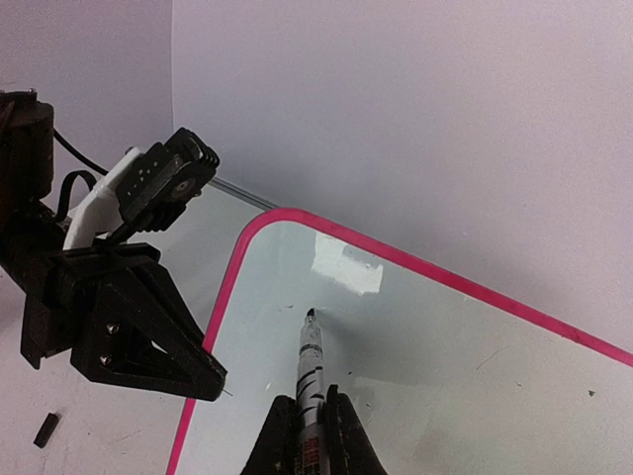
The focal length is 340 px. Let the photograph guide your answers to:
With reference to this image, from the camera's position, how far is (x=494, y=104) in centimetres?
35.9

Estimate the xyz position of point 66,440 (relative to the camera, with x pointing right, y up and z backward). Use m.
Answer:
(-0.247, -0.207, -0.244)

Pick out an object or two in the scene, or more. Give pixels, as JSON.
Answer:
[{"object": "clear-barrelled marker", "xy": [312, 361]}]

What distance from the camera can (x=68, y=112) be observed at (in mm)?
457

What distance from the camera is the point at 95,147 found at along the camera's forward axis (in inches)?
21.34

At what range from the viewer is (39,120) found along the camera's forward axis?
144mm

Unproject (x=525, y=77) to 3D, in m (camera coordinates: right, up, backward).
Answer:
(0.260, 0.192, -0.320)

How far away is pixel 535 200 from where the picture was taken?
384 millimetres

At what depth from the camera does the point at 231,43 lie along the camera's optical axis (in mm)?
508

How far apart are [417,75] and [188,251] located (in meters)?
0.407

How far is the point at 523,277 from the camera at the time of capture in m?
0.440

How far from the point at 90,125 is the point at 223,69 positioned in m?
0.264

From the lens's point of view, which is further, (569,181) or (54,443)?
(569,181)

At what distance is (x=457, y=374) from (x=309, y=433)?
9.0 centimetres

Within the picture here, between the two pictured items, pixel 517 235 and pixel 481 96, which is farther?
pixel 517 235

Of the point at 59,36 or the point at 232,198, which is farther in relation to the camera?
the point at 232,198

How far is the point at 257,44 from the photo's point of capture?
1.595ft

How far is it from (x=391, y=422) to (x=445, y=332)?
48 millimetres
